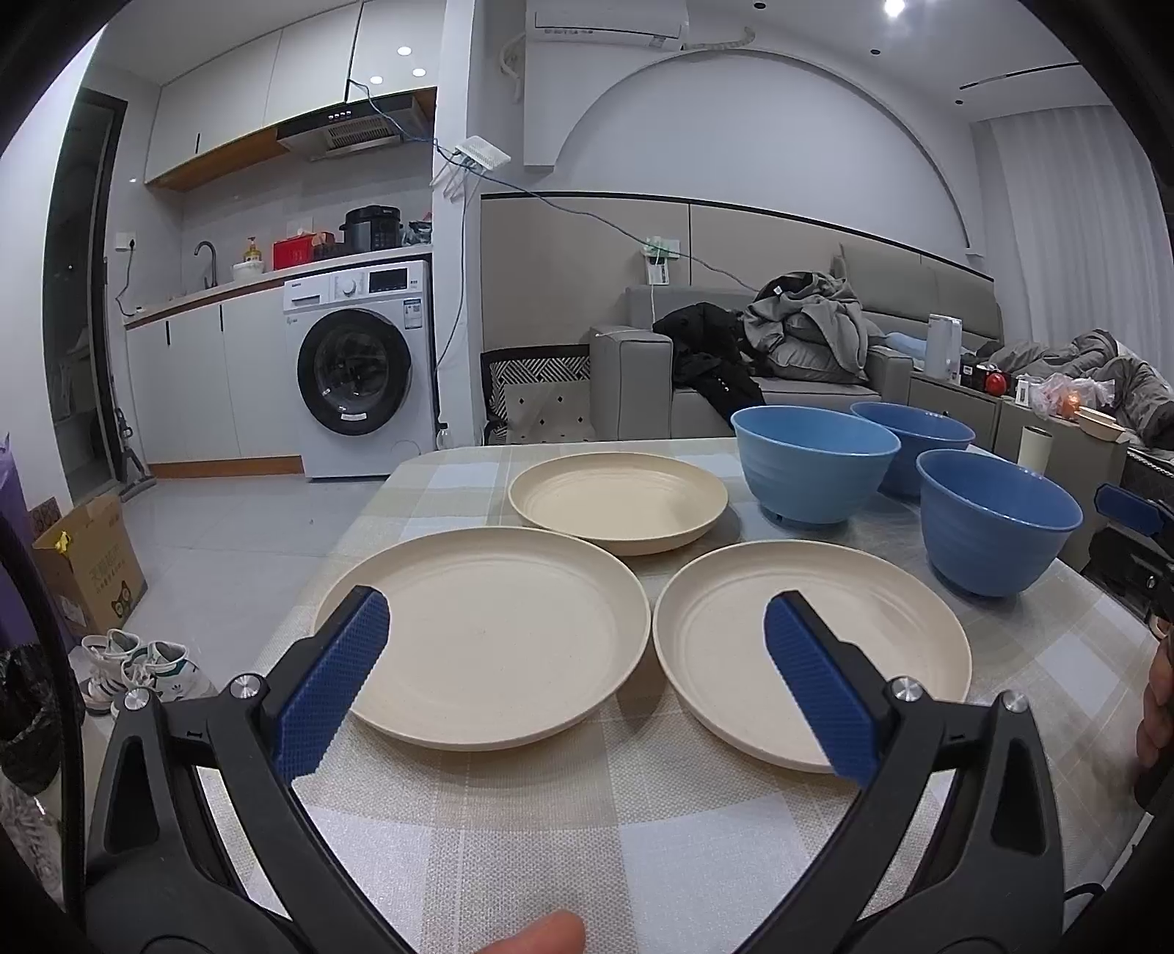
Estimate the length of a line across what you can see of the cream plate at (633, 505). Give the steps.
Actual size ≈ 23.5 cm
Opposite edges: (511, 503), (726, 503)
Apparent size = 726 − 511 = 215 px
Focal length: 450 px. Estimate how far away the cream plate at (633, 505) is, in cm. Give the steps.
Distance = focal length × actual size / apparent size = 450 × 23.5 / 215 = 49.2 cm
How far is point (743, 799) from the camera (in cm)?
17.0
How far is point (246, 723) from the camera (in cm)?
5.4
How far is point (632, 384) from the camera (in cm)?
197.3
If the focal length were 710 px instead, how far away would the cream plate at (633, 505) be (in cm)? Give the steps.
Distance = focal length × actual size / apparent size = 710 × 23.5 / 215 = 77.6 cm
